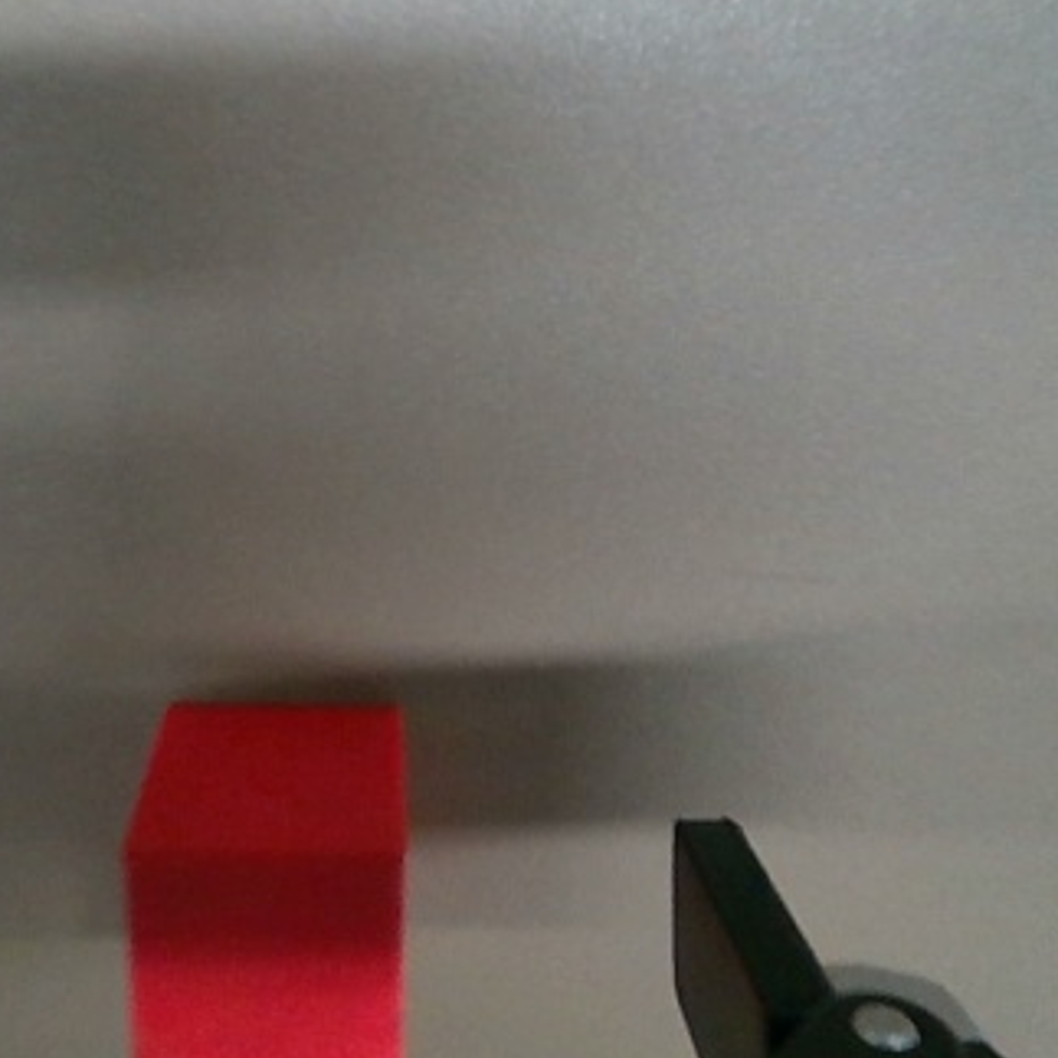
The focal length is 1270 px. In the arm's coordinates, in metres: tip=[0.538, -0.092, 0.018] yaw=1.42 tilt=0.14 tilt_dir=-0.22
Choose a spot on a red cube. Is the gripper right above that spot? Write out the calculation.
Red cube: at (263, 856)
Spot straight below the gripper: (301, 846)
Offset right in the image ~ -0.003 m
Offset up in the image ~ 0.006 m
Image right, in the arm's axes = (cos(yaw), sin(yaw)) = (cos(1.42), sin(1.42)) = (0.150, 0.989)
Image up, in the arm's axes = (-sin(yaw), cos(yaw)) = (-0.989, 0.150)
Move = offset right * image right + offset up * image up = -0.003 * (0.150, 0.989) + 0.006 * (-0.989, 0.150) = (-0.006, -0.002) m
New position = tip + move = (0.538, -0.092) + (-0.006, -0.002) = (0.532, -0.094) m
Distance to move = sqrt((-0.006)**2 + (-0.002)**2) = 0.006 m
Lined up (within 0.02 m)? 0.006 < 0.02, so yes
